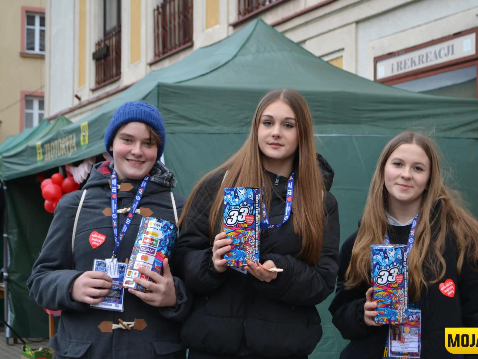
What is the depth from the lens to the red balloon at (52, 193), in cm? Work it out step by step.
Edge pixels: (41, 192), (62, 192)
Real size across the line of sight ≈ 21.0 cm
Apparent size = 62 − 41 = 21 px
Focal length ≈ 620 px
Distance = focal length × real size ÷ apparent size = 620 × 21.0 ÷ 21 = 620.0 cm
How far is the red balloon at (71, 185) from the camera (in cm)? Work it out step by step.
Edge pixels: (62, 190), (74, 180)
Real size across the line of sight ≈ 15.9 cm
Apparent size = √((74 − 62)² + (190 − 180)²) = 16 px
Distance = focal length × real size ÷ apparent size = 620 × 15.9 ÷ 16 = 616.1 cm
